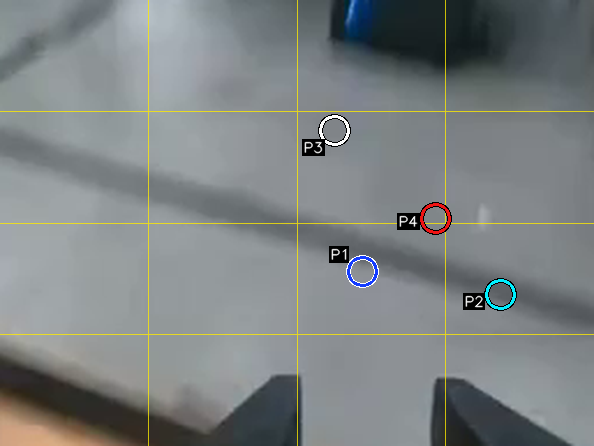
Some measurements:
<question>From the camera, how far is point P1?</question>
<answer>about 5.9 feet</answer>
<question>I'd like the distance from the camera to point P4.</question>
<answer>about 6.6 feet</answer>
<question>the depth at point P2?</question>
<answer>about 5.8 feet</answer>
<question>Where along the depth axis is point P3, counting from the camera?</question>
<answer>about 7.6 feet</answer>
